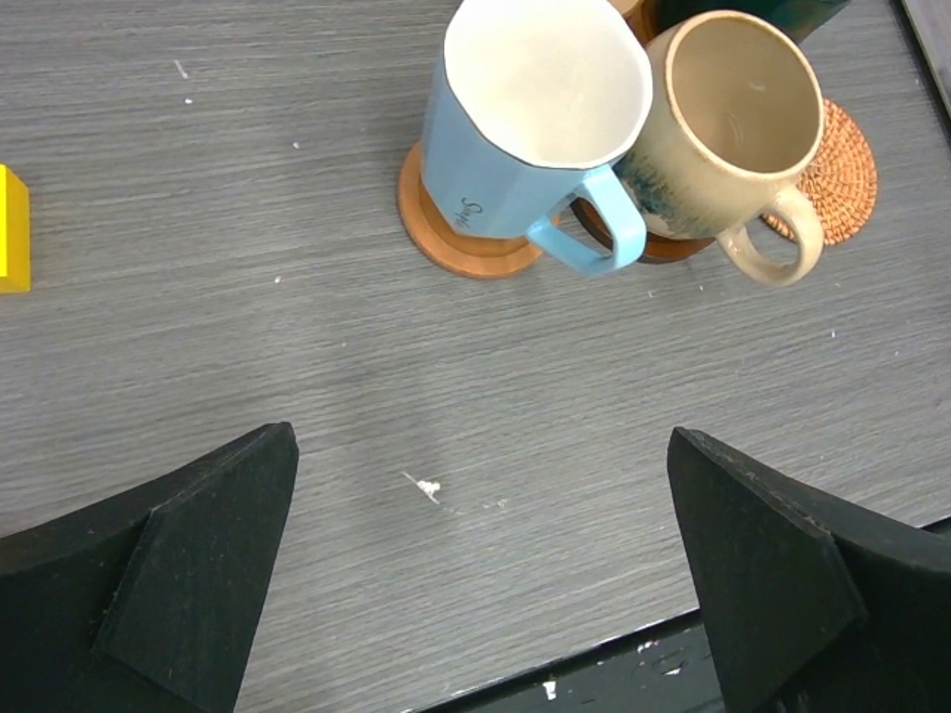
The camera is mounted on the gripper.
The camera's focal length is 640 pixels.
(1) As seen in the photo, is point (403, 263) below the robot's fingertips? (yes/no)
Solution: No.
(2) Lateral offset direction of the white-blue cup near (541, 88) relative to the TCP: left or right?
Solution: Right.
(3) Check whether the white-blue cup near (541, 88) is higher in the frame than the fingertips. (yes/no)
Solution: Yes.
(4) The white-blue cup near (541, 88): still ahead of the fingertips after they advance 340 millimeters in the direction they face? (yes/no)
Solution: No.
